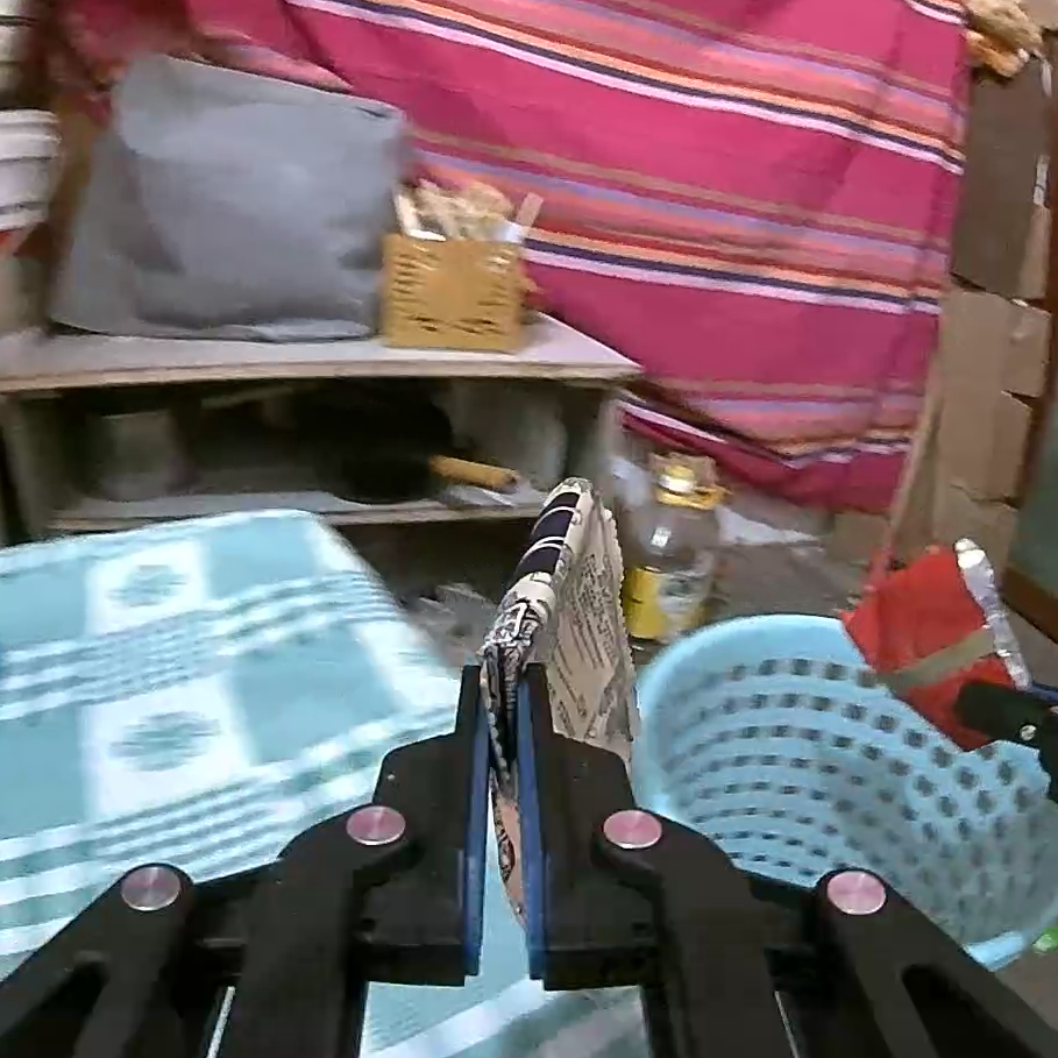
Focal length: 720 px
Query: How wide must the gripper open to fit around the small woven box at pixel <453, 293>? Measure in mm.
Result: 161
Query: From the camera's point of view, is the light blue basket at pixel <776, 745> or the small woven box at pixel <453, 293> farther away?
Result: small woven box
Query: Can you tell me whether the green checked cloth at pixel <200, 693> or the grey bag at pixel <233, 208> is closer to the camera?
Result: green checked cloth
